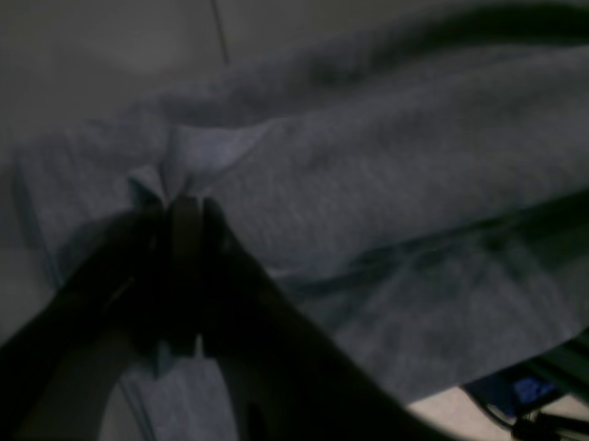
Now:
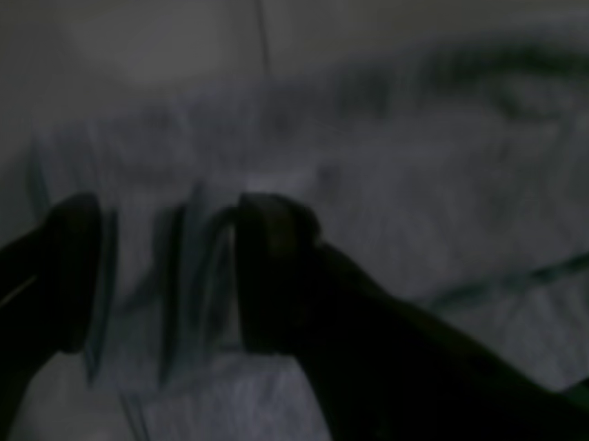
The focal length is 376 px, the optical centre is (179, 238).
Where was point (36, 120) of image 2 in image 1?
[17, 131]
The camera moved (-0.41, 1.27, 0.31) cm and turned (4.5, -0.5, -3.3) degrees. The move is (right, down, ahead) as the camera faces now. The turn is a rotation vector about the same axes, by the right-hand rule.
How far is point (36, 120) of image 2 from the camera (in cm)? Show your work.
In image 1: (17, 131)
Lens distortion: small
Corrected for the turn = (17, 131) rotated by (-4.5, 0.5, 3.3) degrees = (29, 154)
Parallax in y = 154 - 120 = 34 px
Pixels from centre = 154 - 238 = -84 px
Depth = (focal length × move down - pixels from centre × move ahead) / parallax = (376 × 1.27 - (-84) × 0.31) / 34 = (477.52 - (-26.04)) / 34 = 503.56 / 34 = 14.8 cm
